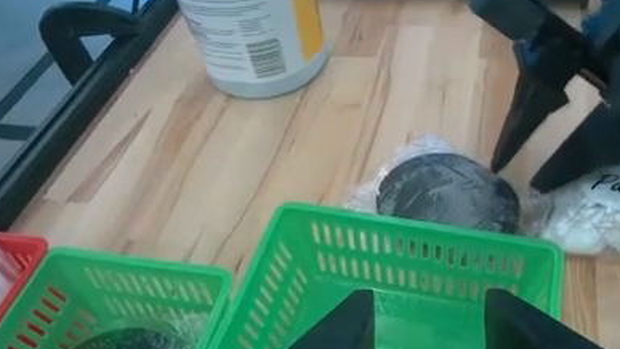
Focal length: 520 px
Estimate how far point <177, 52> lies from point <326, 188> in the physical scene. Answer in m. roughly 0.241 m
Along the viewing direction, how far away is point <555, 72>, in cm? roughly 25.7 cm
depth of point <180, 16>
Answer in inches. roughly 22.5 in
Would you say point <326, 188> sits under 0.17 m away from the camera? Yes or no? no
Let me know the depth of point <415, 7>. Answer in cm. roughly 50.8 cm
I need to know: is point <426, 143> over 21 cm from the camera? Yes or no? yes
